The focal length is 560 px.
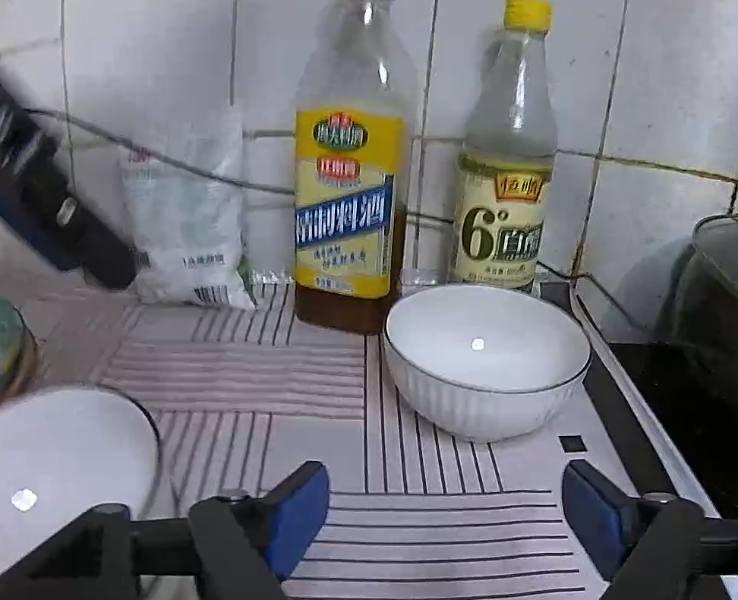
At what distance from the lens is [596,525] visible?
0.333ft

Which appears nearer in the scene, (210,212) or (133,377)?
(133,377)

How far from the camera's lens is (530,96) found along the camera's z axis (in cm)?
34.8

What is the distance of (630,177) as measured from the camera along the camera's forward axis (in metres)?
0.46

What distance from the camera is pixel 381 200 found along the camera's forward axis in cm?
37.3

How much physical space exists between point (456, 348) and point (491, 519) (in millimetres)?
123

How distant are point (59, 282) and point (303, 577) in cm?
39.5

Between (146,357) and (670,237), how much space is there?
18.43 inches

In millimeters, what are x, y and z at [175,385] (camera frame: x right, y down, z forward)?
(-131, 55, 360)

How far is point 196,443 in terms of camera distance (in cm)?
31.2

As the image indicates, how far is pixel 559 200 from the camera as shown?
46.8 centimetres

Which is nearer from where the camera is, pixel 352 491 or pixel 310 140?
pixel 352 491

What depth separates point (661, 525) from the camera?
0.08 metres

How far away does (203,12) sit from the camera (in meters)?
0.39

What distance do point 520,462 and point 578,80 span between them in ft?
1.01

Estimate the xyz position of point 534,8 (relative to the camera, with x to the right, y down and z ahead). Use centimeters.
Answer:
(10.2, -19.3, 32.3)

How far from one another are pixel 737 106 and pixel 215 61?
456 mm

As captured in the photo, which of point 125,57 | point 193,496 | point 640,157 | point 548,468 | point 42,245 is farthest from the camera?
point 640,157

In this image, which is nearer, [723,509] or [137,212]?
[723,509]

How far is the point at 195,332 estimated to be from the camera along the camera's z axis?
0.42 metres

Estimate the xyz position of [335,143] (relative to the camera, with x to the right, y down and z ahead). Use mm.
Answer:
(-23, -103, 363)

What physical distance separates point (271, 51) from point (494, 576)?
390 mm

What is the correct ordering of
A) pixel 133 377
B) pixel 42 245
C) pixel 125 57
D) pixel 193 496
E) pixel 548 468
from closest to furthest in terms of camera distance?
pixel 42 245 → pixel 193 496 → pixel 548 468 → pixel 133 377 → pixel 125 57
